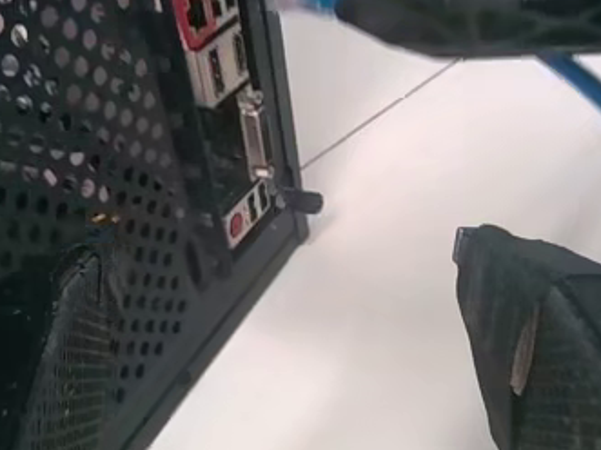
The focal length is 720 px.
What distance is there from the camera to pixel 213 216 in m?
0.252

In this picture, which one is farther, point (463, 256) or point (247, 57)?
point (247, 57)

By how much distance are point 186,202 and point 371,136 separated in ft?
0.523

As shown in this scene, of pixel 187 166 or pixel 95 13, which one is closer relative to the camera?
pixel 95 13

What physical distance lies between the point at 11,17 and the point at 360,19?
83 mm

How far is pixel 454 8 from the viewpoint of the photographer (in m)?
0.151

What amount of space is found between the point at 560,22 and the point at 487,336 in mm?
75

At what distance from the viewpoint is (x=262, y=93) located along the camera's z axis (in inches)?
10.40

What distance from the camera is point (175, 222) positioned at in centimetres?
23.0

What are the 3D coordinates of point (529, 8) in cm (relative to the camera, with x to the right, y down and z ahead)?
(4.4, -4.2, 14.3)

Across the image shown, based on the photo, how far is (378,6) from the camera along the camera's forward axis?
169 millimetres

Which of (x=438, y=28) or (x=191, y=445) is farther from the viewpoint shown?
(x=191, y=445)

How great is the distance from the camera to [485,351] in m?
0.098

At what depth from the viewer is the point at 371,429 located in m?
0.238

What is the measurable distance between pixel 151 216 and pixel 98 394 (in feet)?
0.423

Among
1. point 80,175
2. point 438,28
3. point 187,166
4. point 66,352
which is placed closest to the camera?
point 66,352

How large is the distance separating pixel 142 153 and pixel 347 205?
0.141m

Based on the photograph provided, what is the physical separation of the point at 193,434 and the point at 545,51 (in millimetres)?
166

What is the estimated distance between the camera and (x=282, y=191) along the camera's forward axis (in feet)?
0.963

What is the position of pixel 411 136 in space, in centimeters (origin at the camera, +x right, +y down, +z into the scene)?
(5.5, -4.4, 36.6)

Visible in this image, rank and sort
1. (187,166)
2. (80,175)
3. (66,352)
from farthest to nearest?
(187,166)
(80,175)
(66,352)

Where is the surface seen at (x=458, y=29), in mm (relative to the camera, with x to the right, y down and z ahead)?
(33, -42, 155)

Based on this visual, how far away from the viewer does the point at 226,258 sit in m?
0.265
